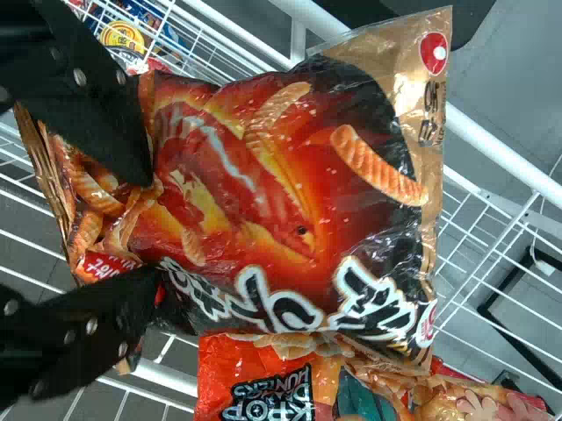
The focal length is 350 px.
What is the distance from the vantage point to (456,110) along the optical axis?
0.205m

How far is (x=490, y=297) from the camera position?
131.4cm

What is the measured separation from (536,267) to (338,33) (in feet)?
4.741

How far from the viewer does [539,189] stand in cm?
22.6

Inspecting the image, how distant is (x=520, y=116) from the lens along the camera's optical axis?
1083 mm

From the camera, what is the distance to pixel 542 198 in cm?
119.2

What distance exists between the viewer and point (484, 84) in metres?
1.040

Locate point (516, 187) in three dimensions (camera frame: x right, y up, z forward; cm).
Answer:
(78.4, 7.2, 116.1)

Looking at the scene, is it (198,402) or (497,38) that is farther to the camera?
(497,38)

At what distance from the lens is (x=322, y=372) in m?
0.190

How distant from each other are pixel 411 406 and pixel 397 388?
0.023 m

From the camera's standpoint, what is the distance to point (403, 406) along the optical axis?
0.732 feet

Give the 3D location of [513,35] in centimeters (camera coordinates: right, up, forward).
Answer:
(67.1, 51.1, 100.9)

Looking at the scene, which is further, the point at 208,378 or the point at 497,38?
the point at 497,38

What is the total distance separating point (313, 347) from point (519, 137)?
1208 millimetres

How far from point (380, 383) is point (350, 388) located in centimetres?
5.5

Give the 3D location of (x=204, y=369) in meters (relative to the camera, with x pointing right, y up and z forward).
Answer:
(-0.049, -0.097, 0.207)

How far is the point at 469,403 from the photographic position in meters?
0.238

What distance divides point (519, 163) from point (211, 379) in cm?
23.2

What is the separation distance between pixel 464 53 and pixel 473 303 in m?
0.906
